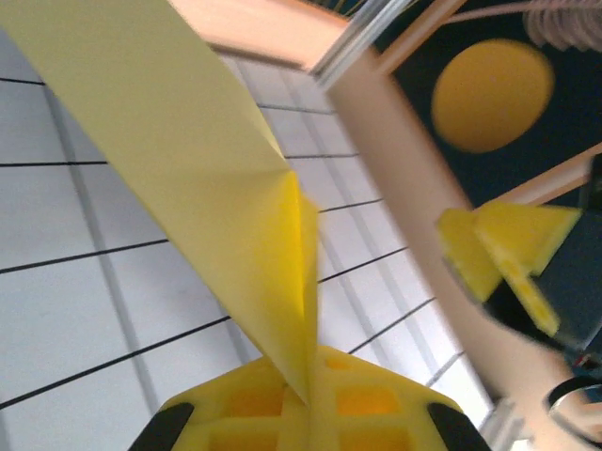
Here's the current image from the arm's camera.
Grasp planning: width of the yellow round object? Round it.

18 centimeters

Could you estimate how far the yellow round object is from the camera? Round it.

62 centimeters

